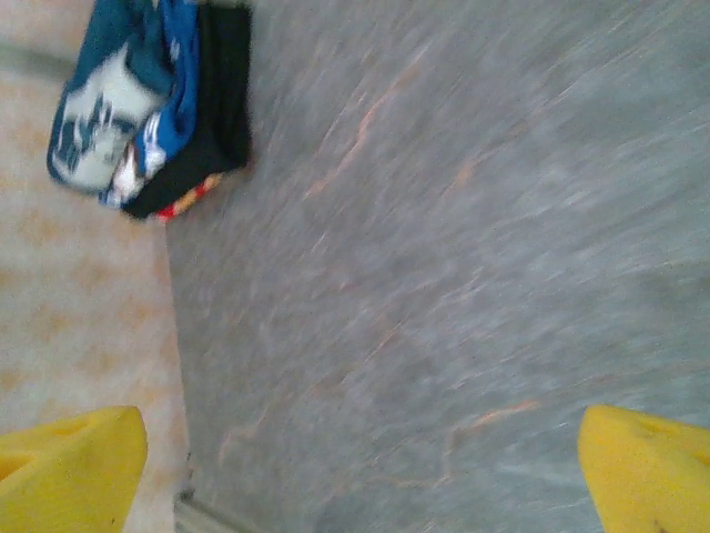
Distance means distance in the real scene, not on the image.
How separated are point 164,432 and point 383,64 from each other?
2.250 ft

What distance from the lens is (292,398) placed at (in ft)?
1.57

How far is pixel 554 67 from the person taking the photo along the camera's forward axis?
0.27 m

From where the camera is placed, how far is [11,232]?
0.62 m

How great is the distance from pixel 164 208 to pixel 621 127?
536 millimetres

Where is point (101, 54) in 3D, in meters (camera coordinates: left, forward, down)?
(0.307, 0.510, -0.247)

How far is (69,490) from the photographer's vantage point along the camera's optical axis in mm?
71

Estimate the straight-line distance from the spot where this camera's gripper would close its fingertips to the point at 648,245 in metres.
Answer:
0.22

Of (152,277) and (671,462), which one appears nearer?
(671,462)

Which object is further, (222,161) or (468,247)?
(222,161)

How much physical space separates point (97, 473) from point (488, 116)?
299 millimetres

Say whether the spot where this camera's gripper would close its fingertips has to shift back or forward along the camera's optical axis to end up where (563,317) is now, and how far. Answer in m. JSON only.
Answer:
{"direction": "forward", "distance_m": 0.181}

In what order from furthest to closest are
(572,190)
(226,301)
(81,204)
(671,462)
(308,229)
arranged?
(81,204)
(226,301)
(308,229)
(572,190)
(671,462)

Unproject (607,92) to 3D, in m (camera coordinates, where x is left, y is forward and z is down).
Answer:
(-0.144, 0.251, -0.099)

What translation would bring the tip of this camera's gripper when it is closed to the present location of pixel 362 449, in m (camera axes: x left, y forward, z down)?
(-0.002, 0.312, 0.139)

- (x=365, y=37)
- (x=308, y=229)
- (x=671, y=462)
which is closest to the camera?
(x=671, y=462)

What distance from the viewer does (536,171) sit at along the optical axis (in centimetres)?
28.1

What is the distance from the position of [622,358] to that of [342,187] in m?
0.26

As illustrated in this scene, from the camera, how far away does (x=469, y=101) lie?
31.2 centimetres

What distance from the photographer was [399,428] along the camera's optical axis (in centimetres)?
37.3

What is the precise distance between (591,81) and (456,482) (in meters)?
0.30

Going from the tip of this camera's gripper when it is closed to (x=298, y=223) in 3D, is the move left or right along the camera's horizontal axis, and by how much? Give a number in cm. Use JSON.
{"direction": "left", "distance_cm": 6.4}

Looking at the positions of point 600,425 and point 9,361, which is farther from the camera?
point 9,361

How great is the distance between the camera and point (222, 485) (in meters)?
0.60

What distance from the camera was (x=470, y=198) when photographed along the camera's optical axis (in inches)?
12.45

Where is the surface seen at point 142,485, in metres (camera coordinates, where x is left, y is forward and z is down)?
(0.353, 0.699, 0.363)

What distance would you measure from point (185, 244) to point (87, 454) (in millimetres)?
608
